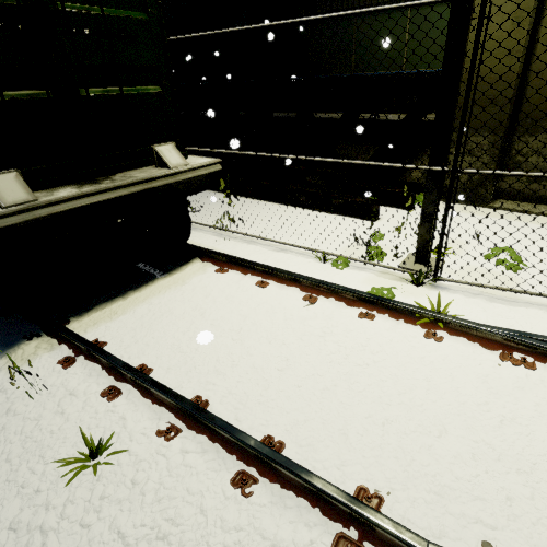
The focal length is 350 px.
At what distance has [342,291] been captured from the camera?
3.93 meters

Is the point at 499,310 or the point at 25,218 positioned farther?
the point at 499,310

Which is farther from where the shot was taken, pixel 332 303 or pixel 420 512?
pixel 332 303

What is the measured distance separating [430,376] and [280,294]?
1930 millimetres

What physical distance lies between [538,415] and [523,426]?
20 cm

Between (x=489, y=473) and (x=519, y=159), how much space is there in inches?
268

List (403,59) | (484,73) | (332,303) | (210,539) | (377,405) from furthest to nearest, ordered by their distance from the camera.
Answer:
1. (403,59)
2. (484,73)
3. (332,303)
4. (377,405)
5. (210,539)

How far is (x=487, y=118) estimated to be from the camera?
254 inches

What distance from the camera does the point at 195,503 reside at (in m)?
2.19

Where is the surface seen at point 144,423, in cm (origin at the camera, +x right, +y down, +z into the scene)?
(-97, 114, 272)

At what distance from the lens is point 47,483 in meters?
2.46

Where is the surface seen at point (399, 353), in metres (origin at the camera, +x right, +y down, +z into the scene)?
(1.19, 0.75, 3.21)

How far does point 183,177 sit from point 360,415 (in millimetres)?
3261

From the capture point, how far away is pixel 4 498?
2426 millimetres

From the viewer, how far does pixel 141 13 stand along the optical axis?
3.92m

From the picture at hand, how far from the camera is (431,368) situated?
3024 mm

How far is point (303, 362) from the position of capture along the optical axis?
10.5ft

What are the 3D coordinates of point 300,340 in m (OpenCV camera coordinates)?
(0.28, 0.68, 3.51)

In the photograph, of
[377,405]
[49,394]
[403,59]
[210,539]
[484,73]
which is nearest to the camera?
[210,539]

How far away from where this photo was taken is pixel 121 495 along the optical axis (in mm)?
2302

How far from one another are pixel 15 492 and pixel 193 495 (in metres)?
1.23

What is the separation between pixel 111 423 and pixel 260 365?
49.4 inches

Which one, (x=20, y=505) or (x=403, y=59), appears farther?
(x=403, y=59)
